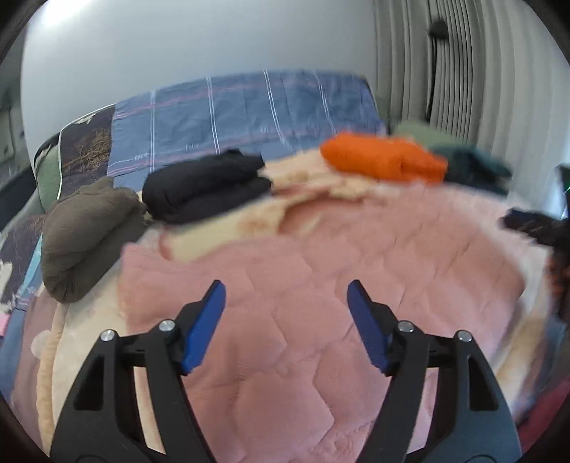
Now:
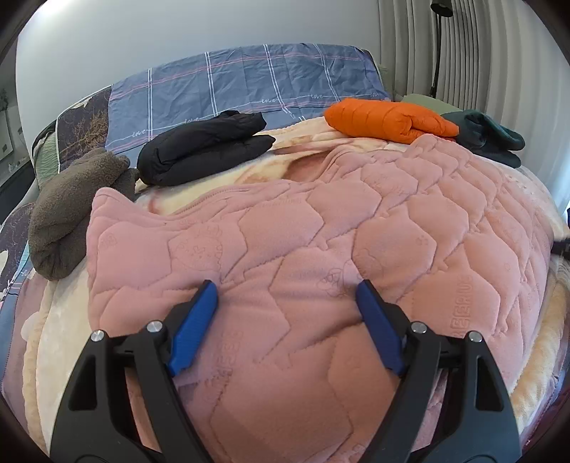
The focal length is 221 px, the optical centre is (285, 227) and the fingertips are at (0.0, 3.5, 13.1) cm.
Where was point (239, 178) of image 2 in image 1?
[241, 221]
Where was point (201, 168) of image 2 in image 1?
[206, 209]
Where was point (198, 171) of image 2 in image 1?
[202, 211]
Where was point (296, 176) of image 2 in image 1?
[292, 224]
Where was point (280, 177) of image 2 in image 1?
[278, 224]
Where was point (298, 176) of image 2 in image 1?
[293, 224]
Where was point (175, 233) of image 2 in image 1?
[193, 278]
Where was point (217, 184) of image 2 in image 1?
[221, 227]
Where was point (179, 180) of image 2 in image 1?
[185, 219]
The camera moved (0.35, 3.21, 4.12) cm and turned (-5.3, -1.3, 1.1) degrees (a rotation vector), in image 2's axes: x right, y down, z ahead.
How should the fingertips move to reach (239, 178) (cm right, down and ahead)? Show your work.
Same point in image 1: (241, 221)
Lens distortion: too large to triangulate
Depth: about 31.6 cm
Right of the camera: about -6.7 cm
Down from the camera: about -7.3 cm
From the fingertips = (right, down, depth) - fingertips = (-6.7, -7.3, 31.6) - (0.0, 3.5, 13.1) = (-6.7, -10.8, 18.5) cm
Would the fingertips close on that exact spot? no
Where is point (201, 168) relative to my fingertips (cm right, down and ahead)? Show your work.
Same point in image 1: (206, 209)
Lens distortion: too large to triangulate
Depth: about 32.0 cm
Right of the camera: about -13.1 cm
Down from the camera: about -9.2 cm
From the fingertips = (right, down, depth) - fingertips = (-13.1, -9.2, 32.0) - (0.0, 3.5, 13.1) = (-13.1, -12.7, 18.9) cm
Would the fingertips close on that exact spot? no
